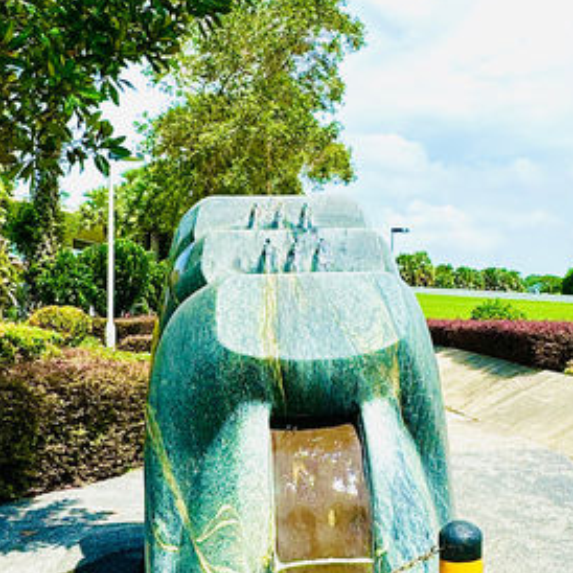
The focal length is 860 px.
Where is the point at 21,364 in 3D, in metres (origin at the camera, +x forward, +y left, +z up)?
(8.61, 2.52, -0.74)

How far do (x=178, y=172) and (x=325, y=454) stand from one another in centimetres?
2062

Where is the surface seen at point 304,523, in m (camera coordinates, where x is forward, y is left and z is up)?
(3.74, -0.08, -1.01)

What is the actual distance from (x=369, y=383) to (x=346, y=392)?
11cm

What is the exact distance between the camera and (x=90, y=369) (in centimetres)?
883

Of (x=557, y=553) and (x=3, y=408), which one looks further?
(x=3, y=408)

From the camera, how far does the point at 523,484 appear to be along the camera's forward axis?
331 inches

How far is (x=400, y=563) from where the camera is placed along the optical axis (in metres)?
3.64

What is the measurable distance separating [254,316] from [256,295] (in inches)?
4.8

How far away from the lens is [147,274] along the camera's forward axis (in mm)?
25902

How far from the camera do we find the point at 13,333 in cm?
1034

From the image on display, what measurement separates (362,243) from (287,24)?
18971 millimetres

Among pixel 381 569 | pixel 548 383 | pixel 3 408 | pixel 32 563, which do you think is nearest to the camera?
pixel 381 569

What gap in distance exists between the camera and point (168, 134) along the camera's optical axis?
23.4m

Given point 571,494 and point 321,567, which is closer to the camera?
point 321,567

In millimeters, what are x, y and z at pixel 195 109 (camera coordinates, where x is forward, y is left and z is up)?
(22824, 2343, 4664)

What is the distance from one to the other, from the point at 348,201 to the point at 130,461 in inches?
192

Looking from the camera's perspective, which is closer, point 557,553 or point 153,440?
point 153,440

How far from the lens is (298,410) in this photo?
4.02 m

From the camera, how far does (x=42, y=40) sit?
15.3ft

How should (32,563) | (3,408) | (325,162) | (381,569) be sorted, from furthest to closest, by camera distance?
1. (325,162)
2. (3,408)
3. (32,563)
4. (381,569)

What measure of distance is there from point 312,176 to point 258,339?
2040cm

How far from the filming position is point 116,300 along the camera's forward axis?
25.9m
